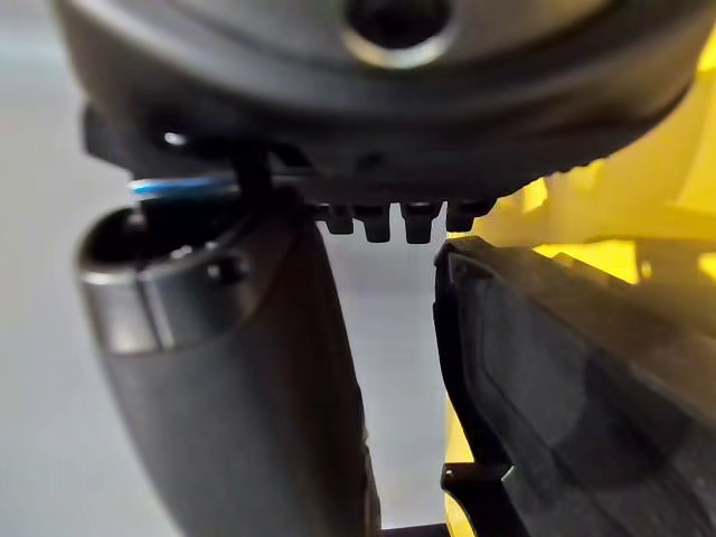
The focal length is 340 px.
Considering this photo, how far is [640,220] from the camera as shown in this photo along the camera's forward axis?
118mm

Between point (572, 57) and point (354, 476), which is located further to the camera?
point (354, 476)

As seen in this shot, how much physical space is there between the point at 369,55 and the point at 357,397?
6.0 centimetres

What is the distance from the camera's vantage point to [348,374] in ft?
0.219

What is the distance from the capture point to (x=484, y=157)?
58 millimetres

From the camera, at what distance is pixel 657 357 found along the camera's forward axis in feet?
0.263

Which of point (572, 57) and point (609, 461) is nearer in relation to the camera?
point (572, 57)

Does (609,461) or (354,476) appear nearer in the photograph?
(354,476)

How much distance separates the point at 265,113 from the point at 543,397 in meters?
0.117

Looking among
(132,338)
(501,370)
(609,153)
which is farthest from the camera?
(501,370)

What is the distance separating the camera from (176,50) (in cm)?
4.1

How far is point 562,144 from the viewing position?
5.7 centimetres

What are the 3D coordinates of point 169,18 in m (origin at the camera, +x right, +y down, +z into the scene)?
(-0.023, -0.030, 0.038)

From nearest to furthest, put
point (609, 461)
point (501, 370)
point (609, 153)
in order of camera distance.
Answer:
point (609, 153), point (609, 461), point (501, 370)

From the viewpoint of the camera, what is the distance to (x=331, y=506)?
0.061 meters

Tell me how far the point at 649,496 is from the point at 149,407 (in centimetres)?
11.7

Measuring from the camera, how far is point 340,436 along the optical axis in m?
0.063

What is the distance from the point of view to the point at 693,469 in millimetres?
71

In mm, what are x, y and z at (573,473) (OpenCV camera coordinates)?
(69, 66, 111)

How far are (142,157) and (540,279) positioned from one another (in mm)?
124

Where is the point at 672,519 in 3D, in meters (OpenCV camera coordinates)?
(0.076, 0.060, 0.080)

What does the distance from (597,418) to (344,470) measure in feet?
0.259

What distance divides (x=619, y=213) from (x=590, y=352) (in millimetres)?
67
